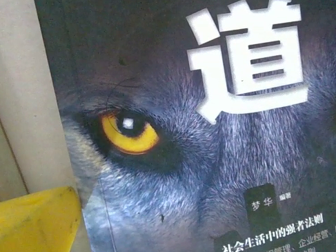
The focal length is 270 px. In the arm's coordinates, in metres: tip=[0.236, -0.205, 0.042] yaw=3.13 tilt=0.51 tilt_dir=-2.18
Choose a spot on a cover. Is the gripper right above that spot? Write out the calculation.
Cover: at (215, 140)
Going straight down, the gripper lands at: (203, 186)
Gap right in the picture: about 0.005 m
Gap up in the picture: about 0.018 m
Picture right, in the arm's axes = (cos(yaw), sin(yaw)) = (cos(3.13), sin(3.13)) = (-1.000, 0.012)
Picture up, in the arm's axes = (-sin(yaw), cos(yaw)) = (-0.012, -1.000)
Move = gap right * picture right + gap up * picture up = 0.005 * (-1.000, 0.012) + 0.018 * (-0.012, -1.000) = (-0.005, -0.018) m
New position = tip + move = (0.236, -0.205) + (-0.005, -0.018) = (0.231, -0.223) m
Distance to move = sqrt((-0.005)^2 + (-0.018)^2) = 0.019 m
Lined up (within 0.02 m)? 0.019 < 0.02, so yes
